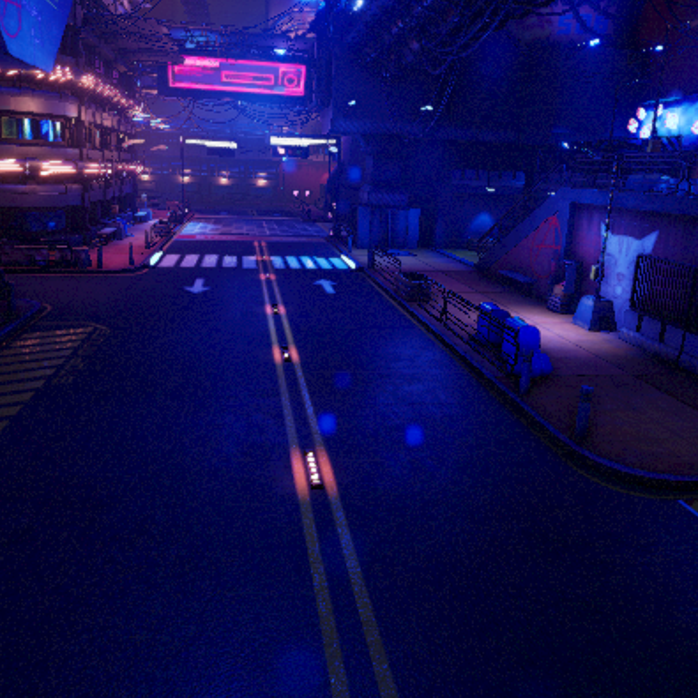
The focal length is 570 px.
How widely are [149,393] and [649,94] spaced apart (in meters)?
37.2

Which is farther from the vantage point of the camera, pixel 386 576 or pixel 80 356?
pixel 80 356

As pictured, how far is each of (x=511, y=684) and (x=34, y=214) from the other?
30891 mm

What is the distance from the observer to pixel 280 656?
21.5 feet

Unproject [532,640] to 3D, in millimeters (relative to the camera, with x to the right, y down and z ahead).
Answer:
(2088, 3254, 6945)

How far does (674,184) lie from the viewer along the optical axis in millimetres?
16462

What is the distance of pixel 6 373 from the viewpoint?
44.7ft

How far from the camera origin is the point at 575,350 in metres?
17.0

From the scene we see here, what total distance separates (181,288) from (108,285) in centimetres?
301

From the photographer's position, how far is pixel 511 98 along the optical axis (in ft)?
115

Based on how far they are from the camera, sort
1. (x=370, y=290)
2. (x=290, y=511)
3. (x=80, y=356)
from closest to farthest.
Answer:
(x=290, y=511)
(x=80, y=356)
(x=370, y=290)

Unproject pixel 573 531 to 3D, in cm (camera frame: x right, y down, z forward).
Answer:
(336, 265, 895)

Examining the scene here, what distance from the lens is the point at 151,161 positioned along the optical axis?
7119cm

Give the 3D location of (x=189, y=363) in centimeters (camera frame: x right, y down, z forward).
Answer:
(-419, 27, 1493)

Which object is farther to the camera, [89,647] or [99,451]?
[99,451]

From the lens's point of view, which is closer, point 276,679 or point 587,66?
point 276,679

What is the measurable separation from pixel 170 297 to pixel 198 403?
1028 cm

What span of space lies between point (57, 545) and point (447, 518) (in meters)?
5.57

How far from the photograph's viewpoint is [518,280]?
79.1 ft

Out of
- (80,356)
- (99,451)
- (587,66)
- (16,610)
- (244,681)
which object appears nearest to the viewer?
(244,681)

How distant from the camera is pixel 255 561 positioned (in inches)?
312

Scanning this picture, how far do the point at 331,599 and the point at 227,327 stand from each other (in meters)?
12.0

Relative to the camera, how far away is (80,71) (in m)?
27.6
